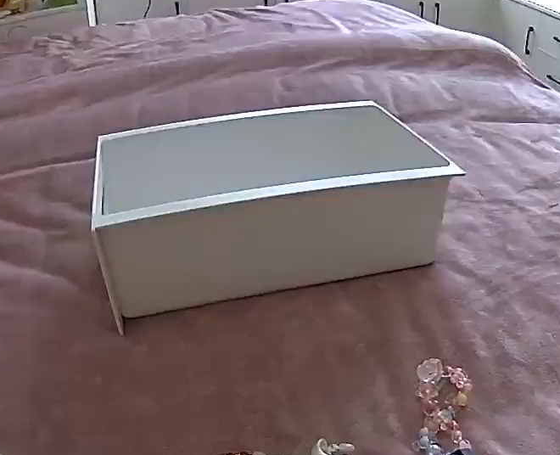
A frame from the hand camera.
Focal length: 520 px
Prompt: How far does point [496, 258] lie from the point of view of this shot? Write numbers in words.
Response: Eighteen inches.

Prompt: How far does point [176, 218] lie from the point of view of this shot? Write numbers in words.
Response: Fourteen inches.

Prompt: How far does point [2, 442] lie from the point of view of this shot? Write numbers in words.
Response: Eleven inches.

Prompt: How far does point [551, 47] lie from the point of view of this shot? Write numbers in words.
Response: Seventy-four inches.

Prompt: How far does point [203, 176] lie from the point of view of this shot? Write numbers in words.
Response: Twenty-one inches.

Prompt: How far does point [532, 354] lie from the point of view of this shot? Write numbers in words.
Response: Fourteen inches.

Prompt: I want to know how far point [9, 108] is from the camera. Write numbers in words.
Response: Thirty-one inches.

